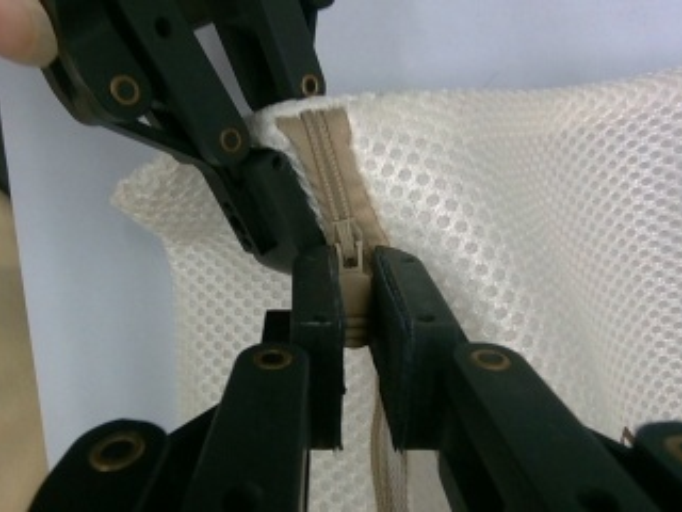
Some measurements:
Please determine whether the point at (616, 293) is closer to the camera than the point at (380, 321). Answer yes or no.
No

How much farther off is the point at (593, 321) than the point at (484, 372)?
9.7 cm

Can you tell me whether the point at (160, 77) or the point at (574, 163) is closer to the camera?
The point at (160, 77)

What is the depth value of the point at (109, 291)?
15.1 cm

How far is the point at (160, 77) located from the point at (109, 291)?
9.3 cm

